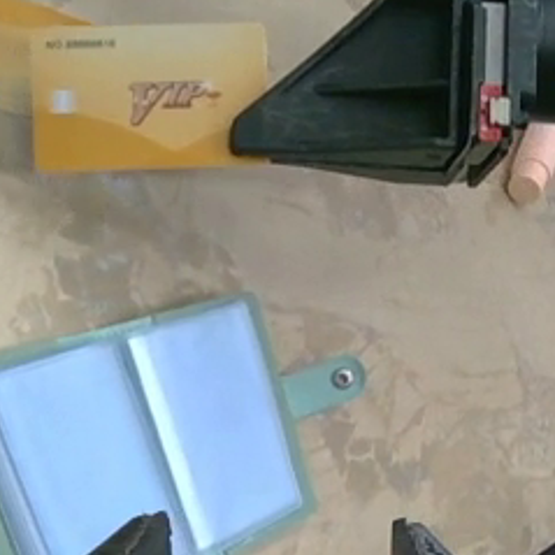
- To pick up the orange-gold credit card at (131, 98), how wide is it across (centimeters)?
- 5.2 cm.
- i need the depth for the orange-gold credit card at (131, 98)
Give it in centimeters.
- 32.4 cm.
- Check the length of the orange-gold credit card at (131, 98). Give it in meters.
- 0.080 m.
